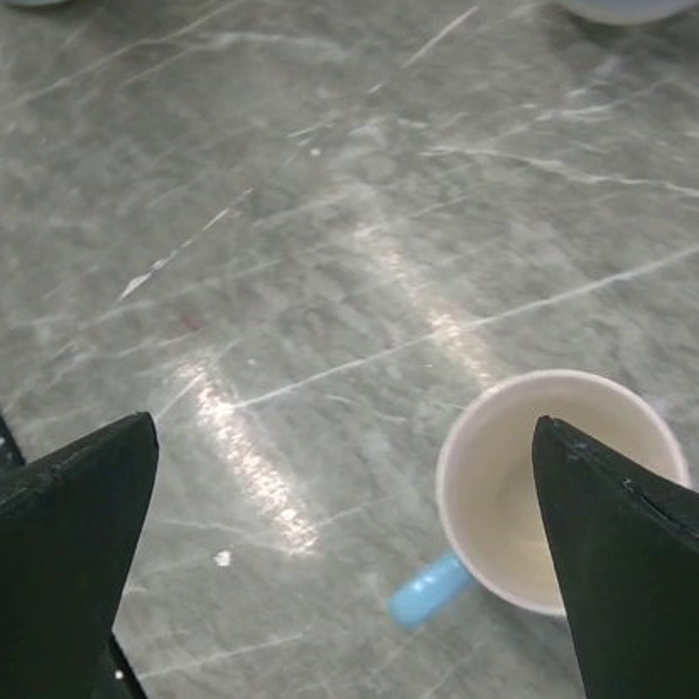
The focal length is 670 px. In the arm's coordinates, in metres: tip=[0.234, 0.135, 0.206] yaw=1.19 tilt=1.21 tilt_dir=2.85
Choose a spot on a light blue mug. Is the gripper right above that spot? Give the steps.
Light blue mug: pixel (488, 505)
Where the gripper would land: (451, 509)
Error right in the picture ≈ 0.021 m
Error up in the picture ≈ 0.000 m
Picture right, in the arm's axes = (cos(yaw), sin(yaw)) = (cos(1.19), sin(1.19)) = (0.372, 0.928)
Picture up, in the arm's axes = (-sin(yaw), cos(yaw)) = (-0.928, 0.372)
Move = error right × picture right + error up × picture up = 0.021 × (0.372, 0.928) + 0.000 × (-0.928, 0.372) = (0.008, 0.019) m
Goal = tip + move = (0.234, 0.135) + (0.008, 0.019) = (0.242, 0.154) m
Length of the move = √(0.008² + 0.019²) = 0.021 m
Lined up (within 0.02 m)? 0.021 ≥ 0.02, so no
